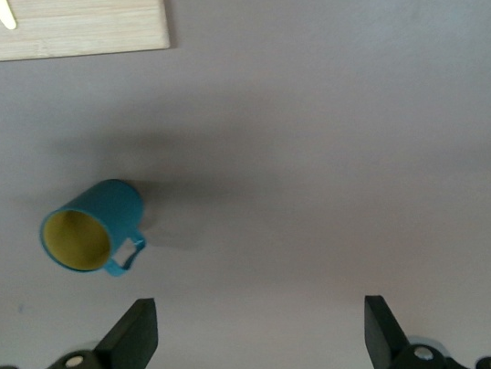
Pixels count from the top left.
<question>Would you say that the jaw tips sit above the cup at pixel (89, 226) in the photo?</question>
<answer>no</answer>
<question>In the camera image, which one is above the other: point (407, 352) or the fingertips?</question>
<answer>the fingertips</answer>
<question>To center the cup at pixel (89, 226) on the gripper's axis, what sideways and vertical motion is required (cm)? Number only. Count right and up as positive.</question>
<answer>[-24.2, -4.3]</answer>
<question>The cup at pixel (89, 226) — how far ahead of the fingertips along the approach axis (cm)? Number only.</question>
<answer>29.7</answer>
